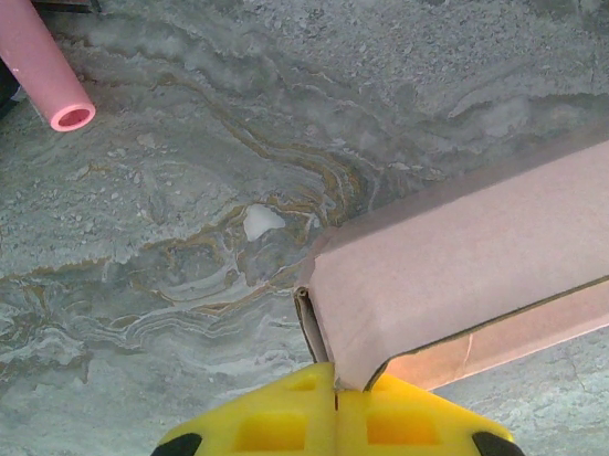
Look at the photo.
Measured in 3D, the distance from the box near column 500, row 247 to point column 76, row 275 is 22.9cm.
Between the box near column 500, row 247 and point column 76, row 275, the object deeper in the scene is point column 76, row 275.
Point column 606, row 162 appears at a camera distance of 10.7cm.
The distance between the lens and point column 511, row 374 is 21.1cm.
Between point column 524, row 243 and point column 160, row 347, the one lying at greater depth is point column 160, row 347.
From the lens, point column 377, row 311 is about 8.7cm away.
The depth of point column 95, row 230 is 24.3cm.
